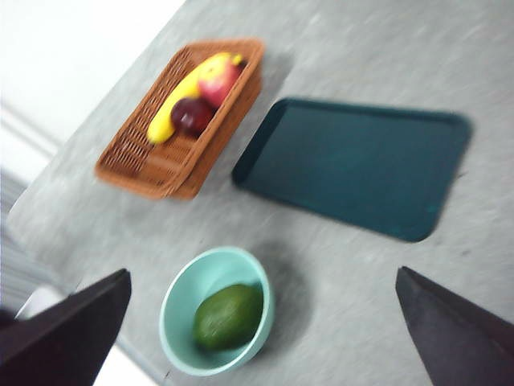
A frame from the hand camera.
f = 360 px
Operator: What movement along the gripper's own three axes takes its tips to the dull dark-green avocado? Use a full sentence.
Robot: Seen from the gripper's frame, the fingertips reach the dull dark-green avocado by moving 3.3 centimeters to the left, 16.5 centimeters down and 17.7 centimeters forward.
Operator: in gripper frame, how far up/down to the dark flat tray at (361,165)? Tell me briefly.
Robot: Move 5.2 centimeters down.
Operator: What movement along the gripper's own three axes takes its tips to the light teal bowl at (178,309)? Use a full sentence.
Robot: Seen from the gripper's frame, the fingertips reach the light teal bowl by moving 9.0 centimeters to the left, 18.3 centimeters down and 21.0 centimeters forward.
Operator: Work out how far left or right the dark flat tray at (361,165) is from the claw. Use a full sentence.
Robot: The horizontal offset in the image from the tool tip to the dark flat tray is 11.5 centimeters to the right.
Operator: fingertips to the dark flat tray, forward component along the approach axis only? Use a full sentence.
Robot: Moving straight along its axis, the tool tip reaches the level of the dark flat tray after 30.1 centimeters.
